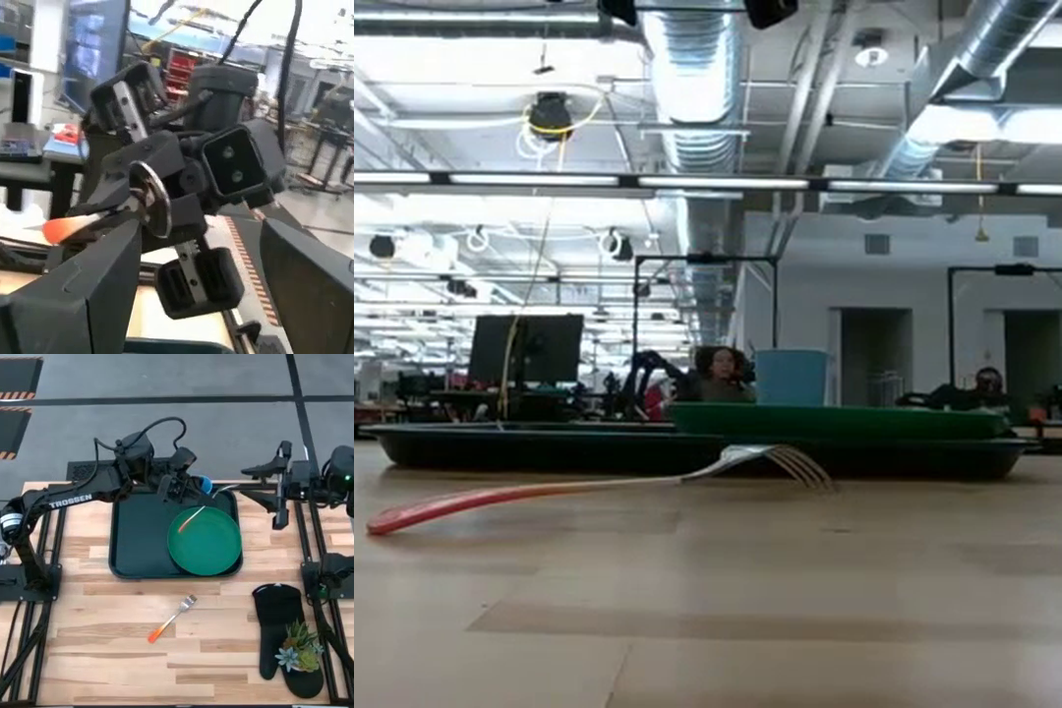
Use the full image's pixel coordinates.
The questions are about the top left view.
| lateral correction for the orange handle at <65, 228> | Left |
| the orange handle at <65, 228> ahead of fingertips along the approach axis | 0.088 meters |
